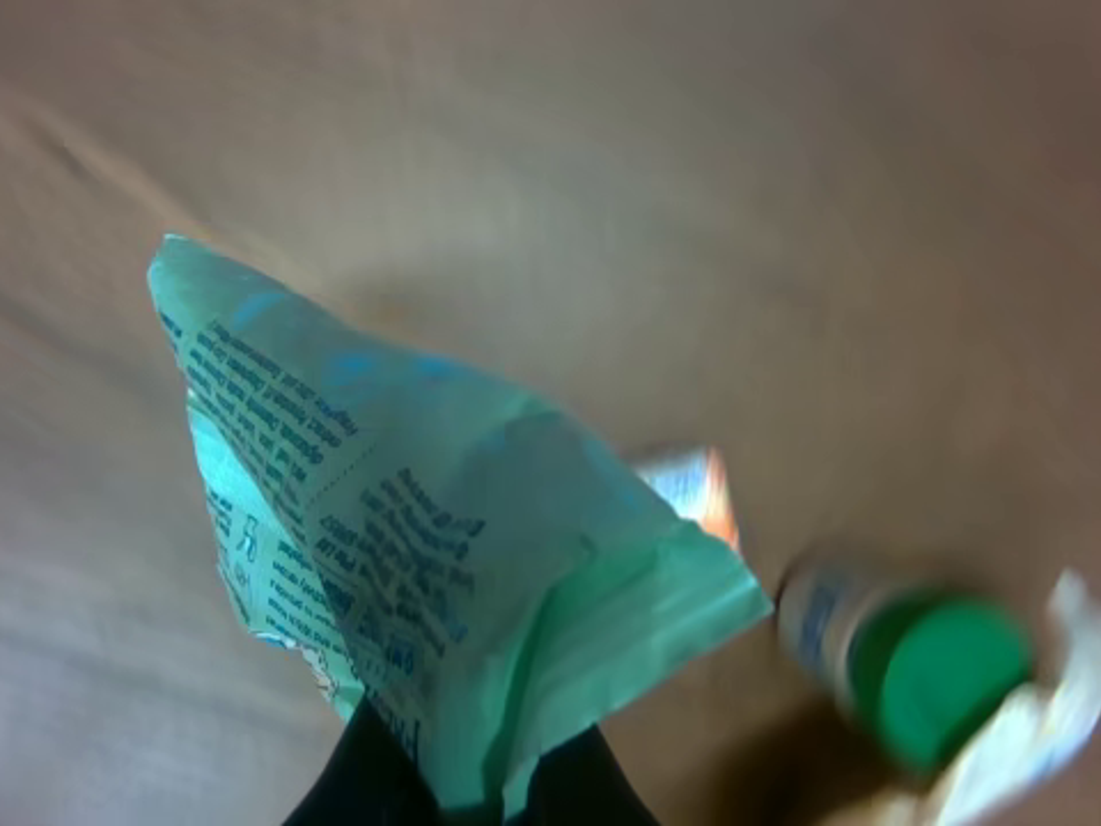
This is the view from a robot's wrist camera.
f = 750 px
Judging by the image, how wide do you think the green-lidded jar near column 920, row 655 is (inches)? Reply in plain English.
2.5 inches, roughly.

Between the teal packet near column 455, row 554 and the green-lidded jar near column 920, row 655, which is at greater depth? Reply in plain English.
It would be the green-lidded jar.

